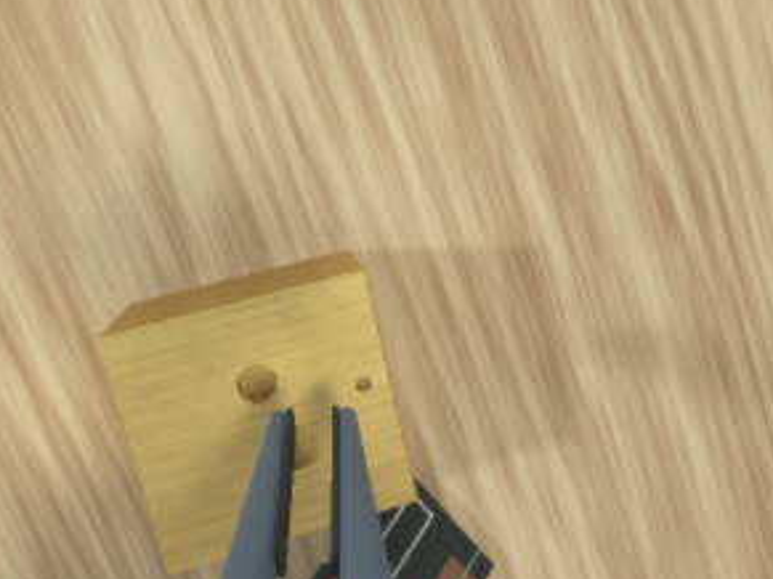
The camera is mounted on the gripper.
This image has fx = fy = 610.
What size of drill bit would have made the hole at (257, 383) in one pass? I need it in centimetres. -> 1.0 cm
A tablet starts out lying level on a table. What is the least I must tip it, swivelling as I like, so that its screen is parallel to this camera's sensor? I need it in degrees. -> 16°
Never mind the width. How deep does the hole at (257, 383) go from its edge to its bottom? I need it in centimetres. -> 0.7 cm
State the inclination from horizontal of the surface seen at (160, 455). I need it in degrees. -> 0°
